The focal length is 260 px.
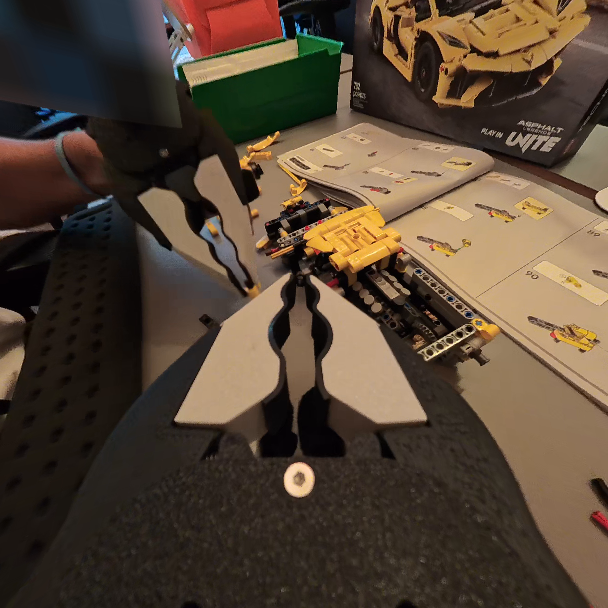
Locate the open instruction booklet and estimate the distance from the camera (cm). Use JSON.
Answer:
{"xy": [460, 263], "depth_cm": 24.9}

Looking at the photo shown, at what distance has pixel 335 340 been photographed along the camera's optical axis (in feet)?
0.293

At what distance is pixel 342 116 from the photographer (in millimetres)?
521

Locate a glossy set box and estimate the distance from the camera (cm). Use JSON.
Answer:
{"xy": [477, 75], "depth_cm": 33.8}

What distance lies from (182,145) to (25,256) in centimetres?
39.5

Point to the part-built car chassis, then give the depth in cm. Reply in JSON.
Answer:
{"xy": [358, 263], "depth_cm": 18.4}

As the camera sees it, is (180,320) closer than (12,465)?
No

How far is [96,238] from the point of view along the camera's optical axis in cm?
32.5

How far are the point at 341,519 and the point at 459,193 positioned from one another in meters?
0.367

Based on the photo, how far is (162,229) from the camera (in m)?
0.185

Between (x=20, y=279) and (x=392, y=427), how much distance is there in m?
0.553

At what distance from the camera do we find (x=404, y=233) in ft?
0.923

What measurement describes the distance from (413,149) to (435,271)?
0.244 m

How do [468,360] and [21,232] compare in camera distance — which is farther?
[21,232]

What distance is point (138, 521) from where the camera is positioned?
0.044 metres

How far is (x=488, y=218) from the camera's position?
278 millimetres

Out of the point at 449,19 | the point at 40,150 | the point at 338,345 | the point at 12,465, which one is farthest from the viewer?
the point at 449,19

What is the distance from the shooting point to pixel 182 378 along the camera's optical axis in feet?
0.247

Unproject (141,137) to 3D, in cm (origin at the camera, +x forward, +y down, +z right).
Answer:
(17.5, -11.4, -11.1)

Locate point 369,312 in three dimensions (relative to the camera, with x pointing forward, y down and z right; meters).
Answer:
(0.200, 0.007, 0.052)
